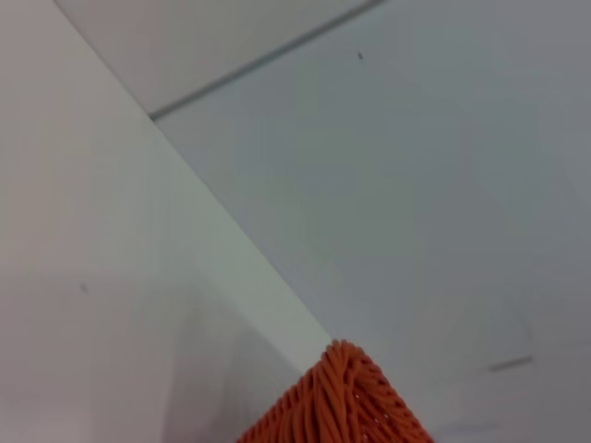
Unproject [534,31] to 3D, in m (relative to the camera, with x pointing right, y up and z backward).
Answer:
(0.142, 0.112, -0.329)

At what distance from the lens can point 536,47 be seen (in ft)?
1.103

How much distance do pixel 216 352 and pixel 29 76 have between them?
170mm

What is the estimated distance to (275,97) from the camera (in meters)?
0.351

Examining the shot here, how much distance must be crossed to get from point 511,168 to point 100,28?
0.279 m

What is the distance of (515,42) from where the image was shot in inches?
13.14

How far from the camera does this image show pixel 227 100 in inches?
13.83

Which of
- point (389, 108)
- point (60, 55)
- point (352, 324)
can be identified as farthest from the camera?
point (352, 324)

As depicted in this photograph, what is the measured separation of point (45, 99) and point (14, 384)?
0.450 ft

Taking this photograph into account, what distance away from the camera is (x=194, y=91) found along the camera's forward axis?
347mm

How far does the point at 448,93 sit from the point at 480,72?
2.2 cm

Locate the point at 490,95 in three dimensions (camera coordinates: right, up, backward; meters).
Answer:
(0.126, 0.081, -0.356)

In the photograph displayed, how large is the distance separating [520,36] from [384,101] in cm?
8.5

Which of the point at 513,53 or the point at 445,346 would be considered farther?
the point at 445,346

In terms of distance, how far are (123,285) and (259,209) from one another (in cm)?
15.8

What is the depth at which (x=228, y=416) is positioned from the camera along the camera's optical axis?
302 mm

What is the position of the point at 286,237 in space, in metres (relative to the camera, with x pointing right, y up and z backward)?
(-0.002, -0.010, -0.425)

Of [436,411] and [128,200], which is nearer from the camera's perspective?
[128,200]

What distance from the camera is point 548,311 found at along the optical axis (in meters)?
0.486

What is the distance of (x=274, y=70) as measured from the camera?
34.0 cm

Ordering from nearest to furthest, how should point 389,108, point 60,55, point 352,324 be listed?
1. point 60,55
2. point 389,108
3. point 352,324

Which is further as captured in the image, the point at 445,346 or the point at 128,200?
the point at 445,346

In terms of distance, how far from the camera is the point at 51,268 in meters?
0.227
